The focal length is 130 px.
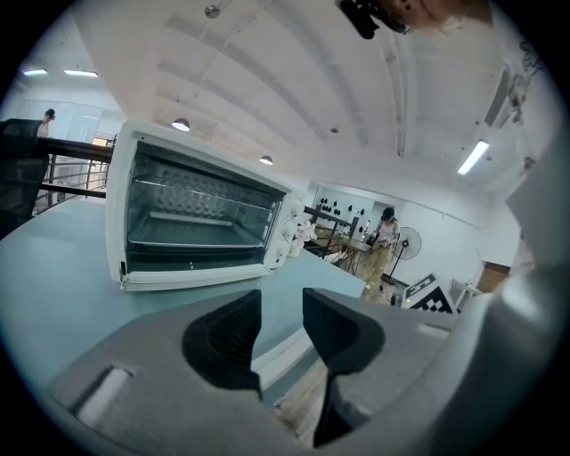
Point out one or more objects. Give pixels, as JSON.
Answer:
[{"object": "rack", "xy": [210, 193]}]

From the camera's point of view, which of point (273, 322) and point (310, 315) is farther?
point (273, 322)

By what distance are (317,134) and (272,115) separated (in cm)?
159.2

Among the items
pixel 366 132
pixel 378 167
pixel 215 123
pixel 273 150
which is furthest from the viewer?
pixel 273 150

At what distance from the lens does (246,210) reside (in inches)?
17.17

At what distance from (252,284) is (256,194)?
0.25 m

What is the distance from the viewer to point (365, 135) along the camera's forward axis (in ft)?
10.04

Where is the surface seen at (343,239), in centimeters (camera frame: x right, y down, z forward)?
(96.0, 21.3, 207.8)

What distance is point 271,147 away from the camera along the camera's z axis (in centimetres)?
527.5

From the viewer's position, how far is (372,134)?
114.06 inches

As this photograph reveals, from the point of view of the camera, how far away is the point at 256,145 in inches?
209.14

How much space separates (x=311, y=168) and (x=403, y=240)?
3.73 meters

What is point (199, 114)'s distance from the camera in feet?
10.90

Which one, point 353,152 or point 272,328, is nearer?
point 272,328

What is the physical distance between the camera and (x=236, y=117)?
3582mm

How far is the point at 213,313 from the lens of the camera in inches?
2.52

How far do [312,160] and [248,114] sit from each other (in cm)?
269.6

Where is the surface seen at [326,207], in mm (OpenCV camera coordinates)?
(1997, -869, 6194)
